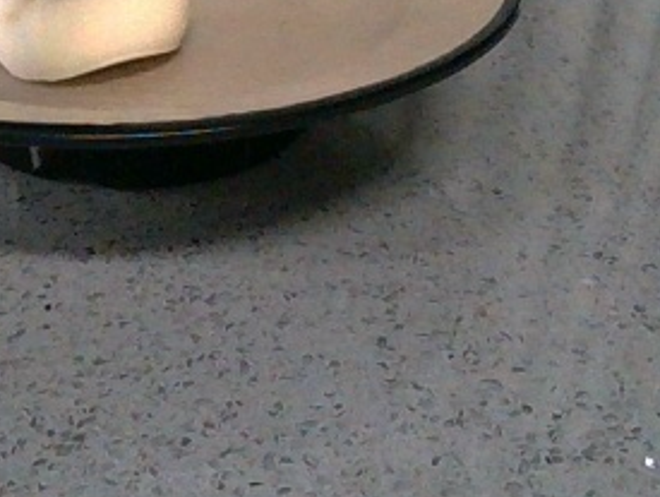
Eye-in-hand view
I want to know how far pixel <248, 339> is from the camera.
Roughly 209 millimetres from the viewpoint.
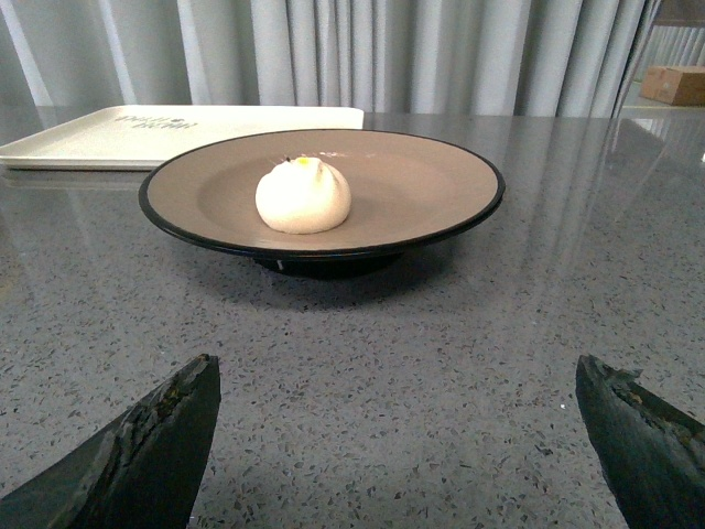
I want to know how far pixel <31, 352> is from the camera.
Roughly 204 millimetres from the viewpoint.
